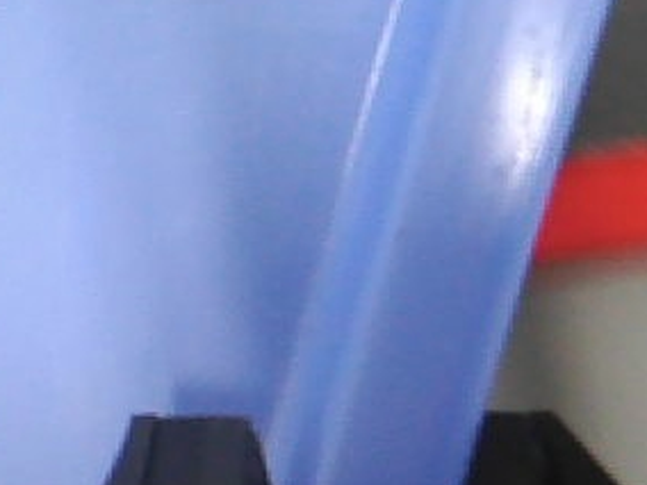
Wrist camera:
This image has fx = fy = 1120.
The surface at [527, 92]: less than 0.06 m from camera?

no

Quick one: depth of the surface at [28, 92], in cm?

15.2 cm, roughly.

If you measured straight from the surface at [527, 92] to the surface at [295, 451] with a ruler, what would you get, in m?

Estimated: 0.046 m.

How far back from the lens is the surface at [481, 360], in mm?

The surface at [481, 360] sits about 109 mm away.

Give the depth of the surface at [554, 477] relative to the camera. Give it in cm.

About 10.0 cm.

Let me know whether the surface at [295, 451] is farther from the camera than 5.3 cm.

yes

